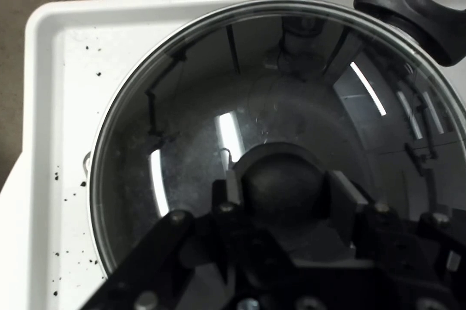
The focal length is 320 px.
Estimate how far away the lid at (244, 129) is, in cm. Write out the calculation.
Actual size ≈ 22.9 cm
Opposite edges: (95, 146), (463, 106)
Apparent size = √((463 − 95)² + (146 − 106)²) = 370 px
Distance = focal length × actual size ÷ apparent size = 320 × 22.9 ÷ 370 = 19.8 cm
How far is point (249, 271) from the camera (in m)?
0.088
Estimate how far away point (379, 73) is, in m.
0.204
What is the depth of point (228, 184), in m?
0.149
